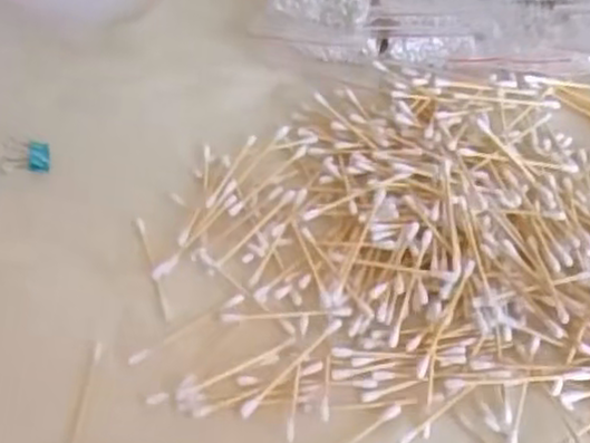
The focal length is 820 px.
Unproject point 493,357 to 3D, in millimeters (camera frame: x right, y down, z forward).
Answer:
(100, 69, 410)

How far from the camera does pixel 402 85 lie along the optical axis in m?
0.51

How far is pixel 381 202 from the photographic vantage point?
442mm

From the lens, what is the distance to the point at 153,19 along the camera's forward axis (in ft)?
1.85

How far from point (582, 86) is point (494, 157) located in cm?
10.0

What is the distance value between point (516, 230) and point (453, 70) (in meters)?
0.13

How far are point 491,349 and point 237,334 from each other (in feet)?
0.43

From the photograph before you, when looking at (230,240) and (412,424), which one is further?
(230,240)

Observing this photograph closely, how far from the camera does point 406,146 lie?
0.47 metres

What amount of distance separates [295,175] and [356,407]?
0.14 meters

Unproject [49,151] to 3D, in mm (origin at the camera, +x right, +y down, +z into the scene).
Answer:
(-147, -42, 495)

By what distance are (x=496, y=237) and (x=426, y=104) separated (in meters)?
0.10

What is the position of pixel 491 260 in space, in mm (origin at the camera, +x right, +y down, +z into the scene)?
(105, 21, 432)

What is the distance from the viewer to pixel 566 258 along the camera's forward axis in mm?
426

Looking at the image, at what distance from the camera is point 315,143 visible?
494 millimetres

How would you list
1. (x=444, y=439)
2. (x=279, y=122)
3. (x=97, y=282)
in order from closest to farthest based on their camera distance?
(x=444, y=439)
(x=97, y=282)
(x=279, y=122)

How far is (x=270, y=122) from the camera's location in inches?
20.08

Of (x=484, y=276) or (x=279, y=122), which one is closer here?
(x=484, y=276)

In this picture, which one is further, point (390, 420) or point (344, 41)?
point (344, 41)

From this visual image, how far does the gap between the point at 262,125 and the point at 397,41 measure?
0.11 m

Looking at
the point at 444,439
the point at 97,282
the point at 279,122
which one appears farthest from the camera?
the point at 279,122

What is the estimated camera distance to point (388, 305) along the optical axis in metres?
0.42

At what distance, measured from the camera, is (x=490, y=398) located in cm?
39.8
